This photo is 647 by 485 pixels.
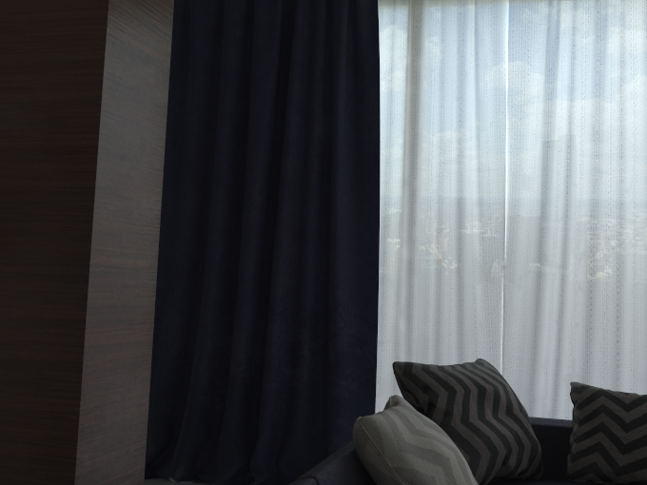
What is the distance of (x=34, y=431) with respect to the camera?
2689mm

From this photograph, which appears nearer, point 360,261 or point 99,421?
point 99,421

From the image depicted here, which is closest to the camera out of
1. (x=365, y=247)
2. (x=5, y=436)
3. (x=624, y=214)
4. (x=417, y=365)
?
(x=5, y=436)

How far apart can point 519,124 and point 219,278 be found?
5.49ft

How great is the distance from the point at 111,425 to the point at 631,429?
1.83m

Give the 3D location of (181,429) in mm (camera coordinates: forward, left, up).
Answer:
(4269, 707, -928)

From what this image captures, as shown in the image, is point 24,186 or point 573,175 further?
point 573,175

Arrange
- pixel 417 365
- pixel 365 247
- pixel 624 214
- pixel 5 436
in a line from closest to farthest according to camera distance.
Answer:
pixel 5 436, pixel 417 365, pixel 624 214, pixel 365 247

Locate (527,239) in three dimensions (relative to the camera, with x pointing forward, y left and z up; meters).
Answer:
(4.00, -0.98, 0.02)

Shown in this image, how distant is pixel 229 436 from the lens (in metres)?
4.19

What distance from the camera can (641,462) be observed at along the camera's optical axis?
9.79 feet

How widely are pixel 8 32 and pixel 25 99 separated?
25cm

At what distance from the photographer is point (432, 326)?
4.08 metres

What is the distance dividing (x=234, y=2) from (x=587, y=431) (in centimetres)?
272

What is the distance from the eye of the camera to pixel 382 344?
13.5 feet

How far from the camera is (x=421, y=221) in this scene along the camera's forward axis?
4104mm

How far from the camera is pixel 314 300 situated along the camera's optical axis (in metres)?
4.18

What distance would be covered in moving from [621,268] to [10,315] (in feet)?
8.56

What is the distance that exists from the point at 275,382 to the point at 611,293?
165 centimetres

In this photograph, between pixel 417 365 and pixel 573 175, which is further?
pixel 573 175

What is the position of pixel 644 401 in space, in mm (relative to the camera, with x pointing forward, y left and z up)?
(3136, -1195, -592)

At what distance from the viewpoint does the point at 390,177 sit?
164 inches

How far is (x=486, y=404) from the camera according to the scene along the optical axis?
3055 millimetres
